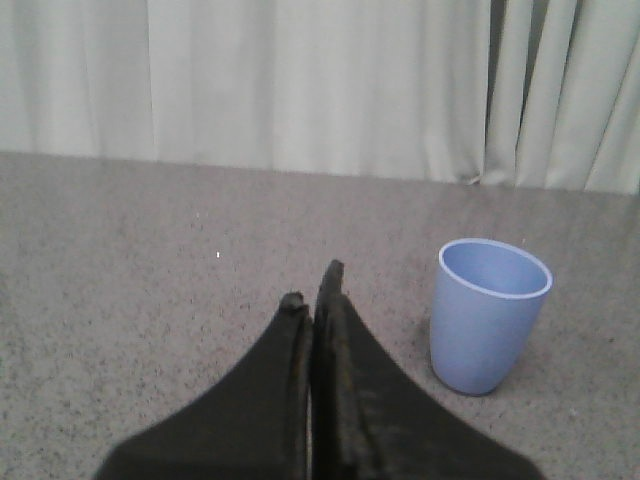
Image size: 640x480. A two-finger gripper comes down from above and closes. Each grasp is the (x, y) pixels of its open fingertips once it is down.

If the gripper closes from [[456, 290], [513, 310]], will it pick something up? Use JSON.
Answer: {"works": false, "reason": "misses"}

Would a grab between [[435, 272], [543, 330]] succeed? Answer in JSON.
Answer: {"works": true}

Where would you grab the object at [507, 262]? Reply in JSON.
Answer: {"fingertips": [[426, 280], [549, 317]]}

